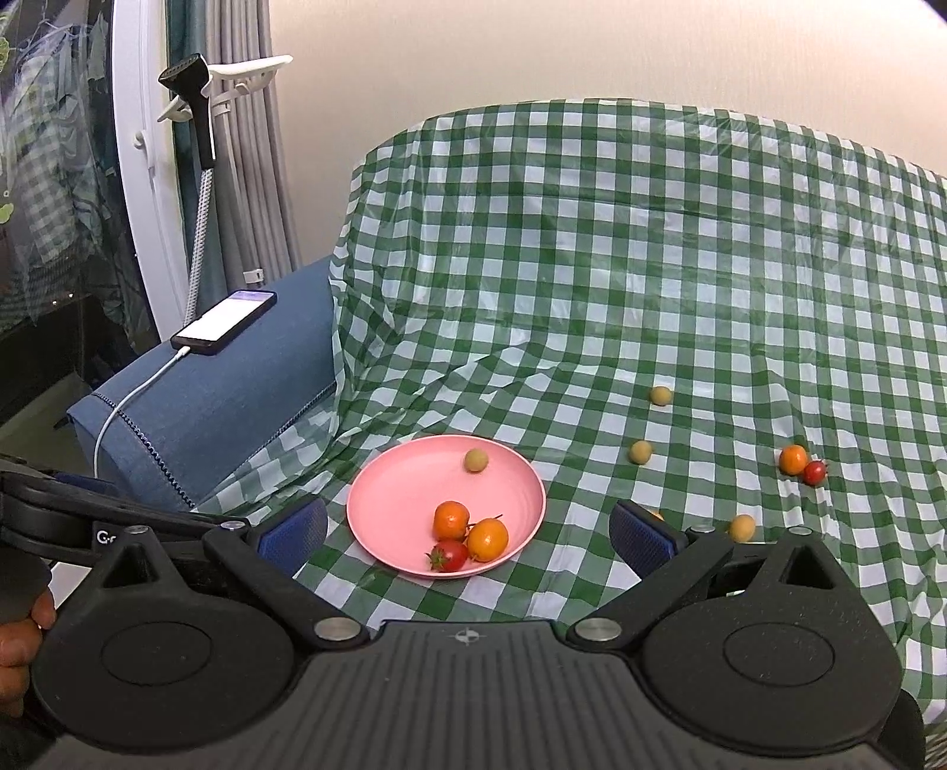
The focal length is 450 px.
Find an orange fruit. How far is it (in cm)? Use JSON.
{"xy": [451, 517], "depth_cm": 39.7}
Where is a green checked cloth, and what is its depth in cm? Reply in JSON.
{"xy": [531, 266], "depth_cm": 72.9}
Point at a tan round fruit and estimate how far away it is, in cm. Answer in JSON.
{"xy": [474, 461], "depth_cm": 48.1}
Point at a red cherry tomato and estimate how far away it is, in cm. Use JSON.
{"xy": [814, 474], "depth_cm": 40.6}
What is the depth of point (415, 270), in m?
0.750
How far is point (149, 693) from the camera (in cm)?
3.4
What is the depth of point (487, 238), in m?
0.743
